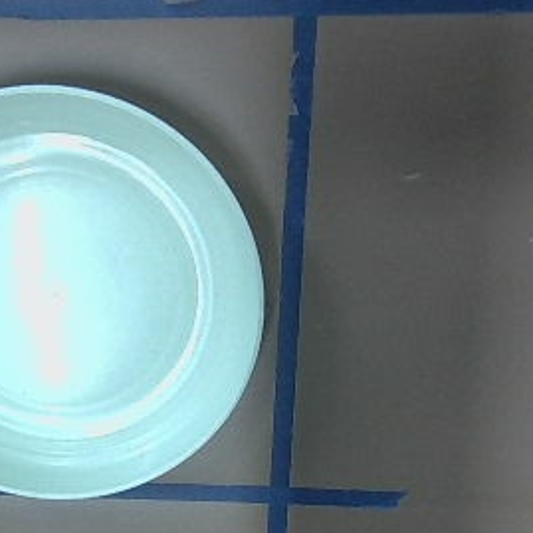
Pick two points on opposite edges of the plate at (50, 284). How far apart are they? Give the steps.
True size: about 19.5 cm
Edge pixels: (51, 86), (51, 496)
Size in pixels = 496 - 86 = 410 px
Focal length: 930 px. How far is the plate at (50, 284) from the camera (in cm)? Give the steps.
Depth = focal length * true size / size in pixels = 930 * 19.5 / 410 = 44.2 cm
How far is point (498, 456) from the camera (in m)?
0.457
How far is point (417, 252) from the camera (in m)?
0.425
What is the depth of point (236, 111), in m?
0.411
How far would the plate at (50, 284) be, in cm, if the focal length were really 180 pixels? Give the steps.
Depth = focal length * true size / size in pixels = 180 * 19.5 / 410 = 8.6 cm
